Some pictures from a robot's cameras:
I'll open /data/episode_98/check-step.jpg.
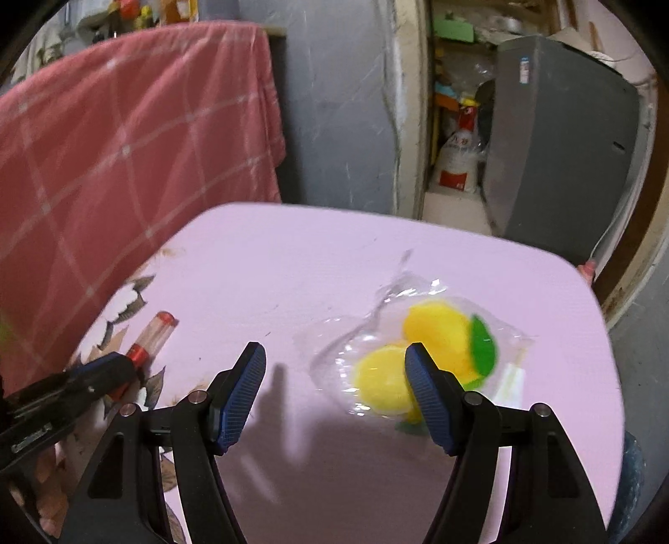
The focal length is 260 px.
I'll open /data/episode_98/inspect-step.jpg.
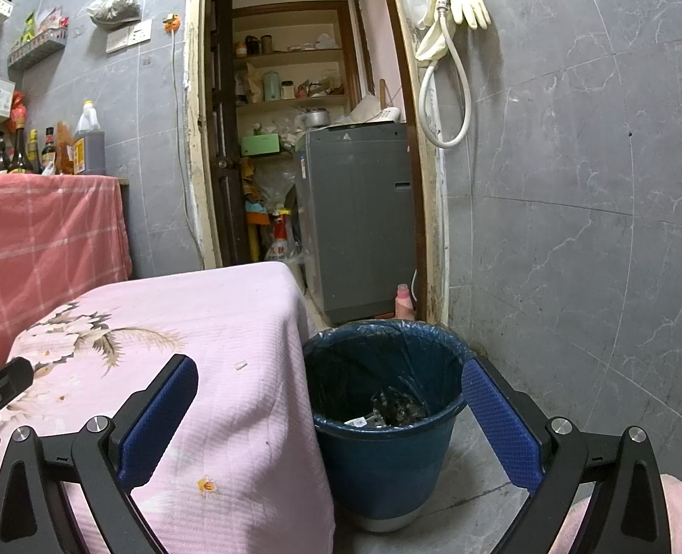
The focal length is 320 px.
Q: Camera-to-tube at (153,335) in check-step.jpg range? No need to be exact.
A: Around 6 inches.
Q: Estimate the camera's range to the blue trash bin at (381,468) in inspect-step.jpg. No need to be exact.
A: Around 14 inches.
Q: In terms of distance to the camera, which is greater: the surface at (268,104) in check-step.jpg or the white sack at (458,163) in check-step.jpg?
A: The white sack at (458,163) in check-step.jpg.
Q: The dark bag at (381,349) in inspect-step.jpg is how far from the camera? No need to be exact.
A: Around 21 inches.
